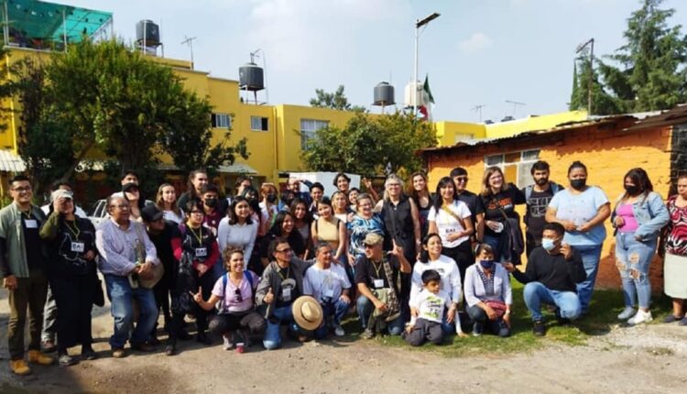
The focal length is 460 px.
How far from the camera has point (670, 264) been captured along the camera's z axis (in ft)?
17.8

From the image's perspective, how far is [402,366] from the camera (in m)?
4.52

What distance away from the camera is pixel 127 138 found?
57.5 feet

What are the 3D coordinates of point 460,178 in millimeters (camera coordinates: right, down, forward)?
(1474, -237, 5793)

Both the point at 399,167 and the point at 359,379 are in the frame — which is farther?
the point at 399,167

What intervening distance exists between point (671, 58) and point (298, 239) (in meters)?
30.4

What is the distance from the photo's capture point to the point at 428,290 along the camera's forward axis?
17.2 feet

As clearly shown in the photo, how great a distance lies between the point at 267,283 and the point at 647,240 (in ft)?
14.7

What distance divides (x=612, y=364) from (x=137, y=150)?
17.6 m

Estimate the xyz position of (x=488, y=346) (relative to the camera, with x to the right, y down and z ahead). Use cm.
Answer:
(157, 162, 496)

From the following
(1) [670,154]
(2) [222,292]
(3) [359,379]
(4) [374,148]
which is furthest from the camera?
(4) [374,148]

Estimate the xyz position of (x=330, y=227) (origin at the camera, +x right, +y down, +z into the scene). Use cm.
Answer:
(-17, 39, 589)

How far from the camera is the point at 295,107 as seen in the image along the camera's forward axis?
84.4 ft

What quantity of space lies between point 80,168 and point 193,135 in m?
4.65

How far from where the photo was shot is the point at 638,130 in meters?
7.20

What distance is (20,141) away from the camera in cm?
1780

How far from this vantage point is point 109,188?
18656mm

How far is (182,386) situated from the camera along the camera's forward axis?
4164 mm

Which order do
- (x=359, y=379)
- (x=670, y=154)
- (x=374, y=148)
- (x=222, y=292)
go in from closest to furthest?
(x=359, y=379)
(x=222, y=292)
(x=670, y=154)
(x=374, y=148)

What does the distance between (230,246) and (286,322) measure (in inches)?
43.9

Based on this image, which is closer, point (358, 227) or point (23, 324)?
point (23, 324)

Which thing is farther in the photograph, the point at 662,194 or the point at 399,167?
the point at 399,167

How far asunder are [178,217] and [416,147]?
749 inches
